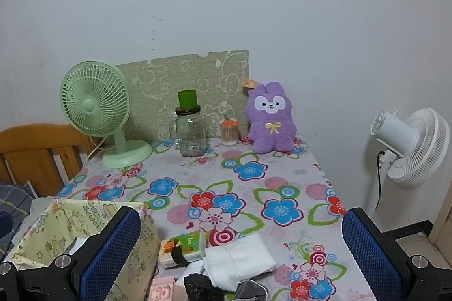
Query: Which side of the purple plush toy, left or right from the camera's view, is farther from the white fan for a hand to reach in?
Result: left
Query: If the purple plush toy were stacked directly on top of the white fan, which way would the purple plush toy have to shift sideways in the image: left or right?
Result: right
